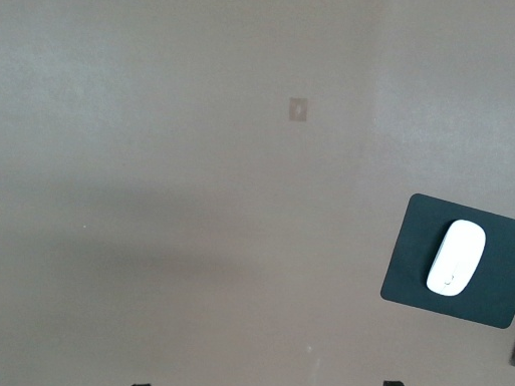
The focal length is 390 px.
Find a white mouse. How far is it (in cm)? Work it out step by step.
Location: (462, 248)
Edge pixels: (441, 294), (473, 222)
Apparent span = sqrt((473 - 441)^2 + (294 - 222)^2) = 79 px
Real span: about 11.0 cm
Distance from the camera = focal length * real span / apparent span = 390 * 11.0 / 79 = 54.3 cm
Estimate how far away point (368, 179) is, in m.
0.543
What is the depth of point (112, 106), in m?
0.524
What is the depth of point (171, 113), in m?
0.525
